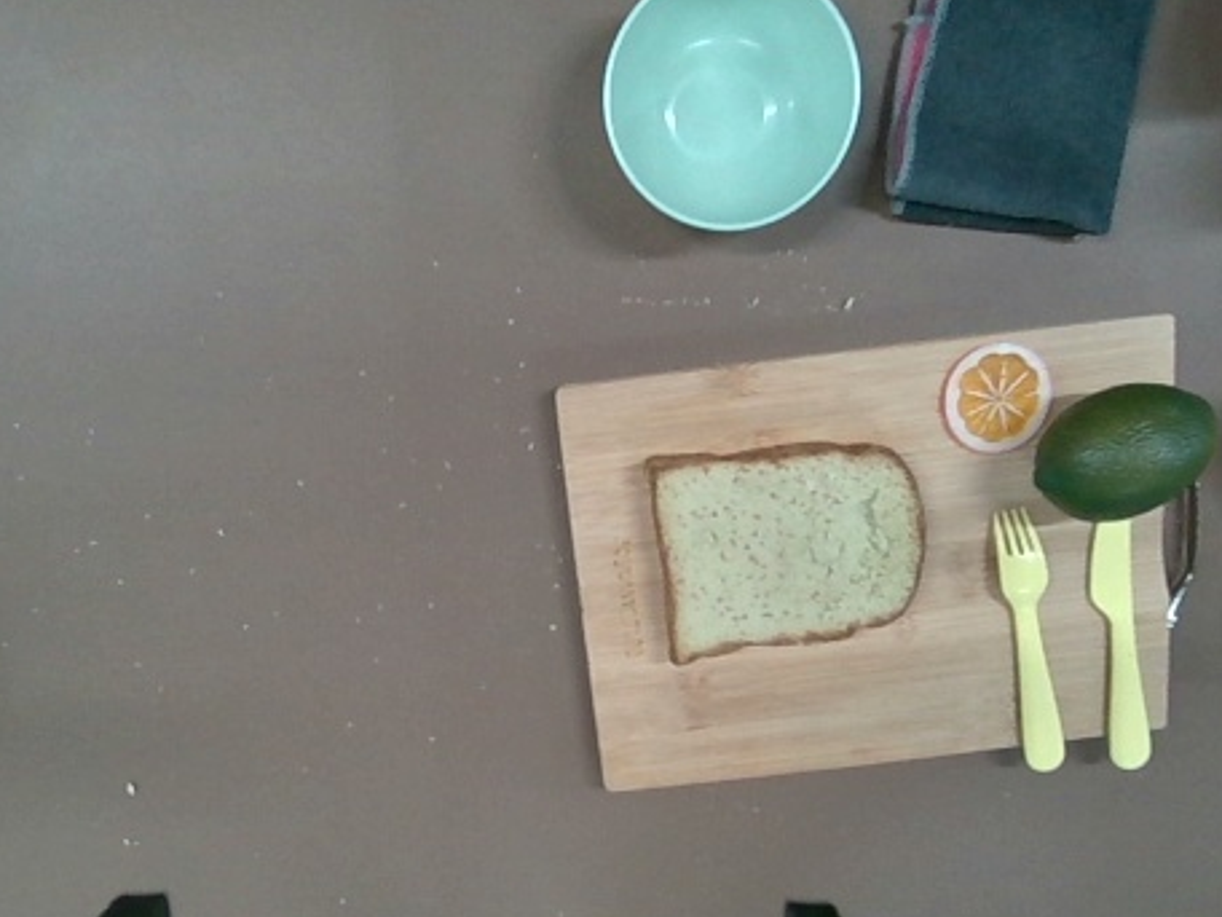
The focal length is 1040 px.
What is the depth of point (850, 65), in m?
0.48
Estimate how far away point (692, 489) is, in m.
0.56
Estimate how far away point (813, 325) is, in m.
0.56
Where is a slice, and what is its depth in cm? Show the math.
Position in the image: (783, 542)
Opposite edges: (661, 561), (924, 527)
Apparent span = √((924 - 661)² + (561 - 527)²) = 265 px
Real span ≈ 14.1 cm
Depth = focal length × real span / apparent span = 1040 × 14.1 / 265 = 55.3 cm
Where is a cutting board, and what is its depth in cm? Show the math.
Position in the image: (920, 685)
Opposite edges: (863, 351), (909, 756)
Apparent span = √((909 - 863)² + (756 - 351)²) = 408 px
Real span ≈ 23.5 cm
Depth = focal length × real span / apparent span = 1040 × 23.5 / 408 = 59.9 cm
